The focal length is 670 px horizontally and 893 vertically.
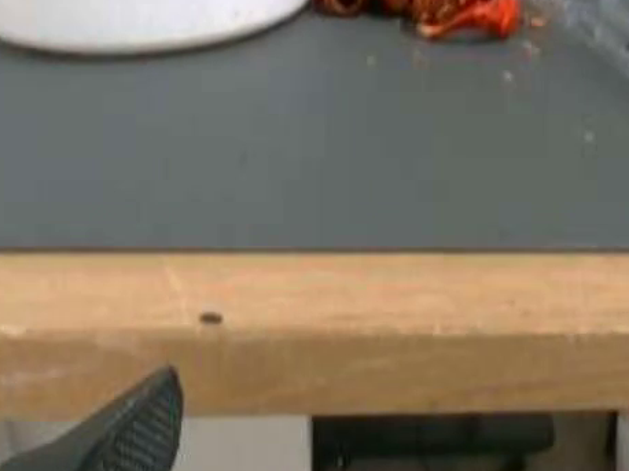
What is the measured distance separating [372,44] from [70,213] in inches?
6.76

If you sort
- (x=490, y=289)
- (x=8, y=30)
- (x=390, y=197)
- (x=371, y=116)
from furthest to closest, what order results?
(x=8, y=30) > (x=371, y=116) > (x=390, y=197) > (x=490, y=289)

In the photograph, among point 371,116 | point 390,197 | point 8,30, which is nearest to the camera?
point 390,197

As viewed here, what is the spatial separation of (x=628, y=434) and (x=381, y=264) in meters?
1.036

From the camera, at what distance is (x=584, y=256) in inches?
7.78

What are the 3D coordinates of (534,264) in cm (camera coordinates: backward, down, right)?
(-19.5, 0.6, 6.7)

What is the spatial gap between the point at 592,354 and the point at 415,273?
53mm

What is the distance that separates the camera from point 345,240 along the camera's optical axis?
20.6cm

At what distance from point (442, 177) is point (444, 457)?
3.449ft

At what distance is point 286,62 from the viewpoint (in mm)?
324

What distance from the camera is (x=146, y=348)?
181 mm

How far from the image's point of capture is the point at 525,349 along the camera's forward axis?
6.87 inches

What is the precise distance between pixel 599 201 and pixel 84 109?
201 mm

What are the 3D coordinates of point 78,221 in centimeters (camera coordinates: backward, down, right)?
(-22.0, -0.3, -7.3)

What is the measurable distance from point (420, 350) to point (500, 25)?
0.207 metres

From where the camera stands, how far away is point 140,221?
0.718 ft

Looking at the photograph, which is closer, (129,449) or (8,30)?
(129,449)

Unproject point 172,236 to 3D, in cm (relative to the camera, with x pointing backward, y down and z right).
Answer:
(-21.1, 0.1, -4.3)

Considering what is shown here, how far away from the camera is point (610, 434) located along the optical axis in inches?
48.09

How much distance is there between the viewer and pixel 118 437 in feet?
0.321

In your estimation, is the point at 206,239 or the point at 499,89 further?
the point at 499,89

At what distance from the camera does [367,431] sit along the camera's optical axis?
1.190m
